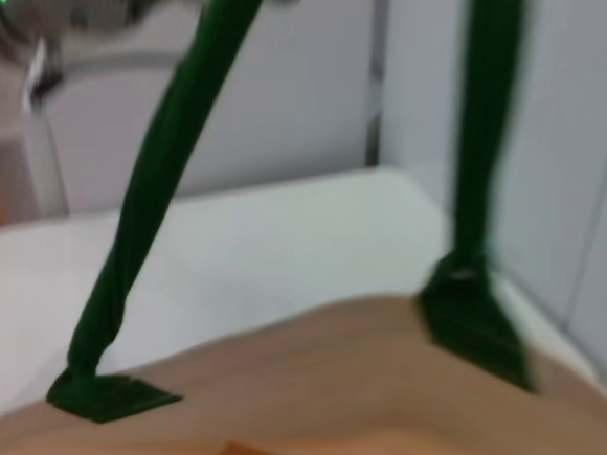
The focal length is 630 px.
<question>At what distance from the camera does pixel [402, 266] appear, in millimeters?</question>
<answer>632 mm</answer>
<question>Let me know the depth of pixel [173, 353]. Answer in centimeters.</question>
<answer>54.1 cm</answer>
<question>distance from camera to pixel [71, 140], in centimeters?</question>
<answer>70.1 cm</answer>
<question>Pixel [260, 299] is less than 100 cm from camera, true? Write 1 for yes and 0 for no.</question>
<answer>1</answer>
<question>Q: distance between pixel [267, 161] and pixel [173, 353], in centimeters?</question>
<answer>32.5 cm</answer>
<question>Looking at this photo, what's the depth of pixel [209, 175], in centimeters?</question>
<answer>77.3 cm</answer>
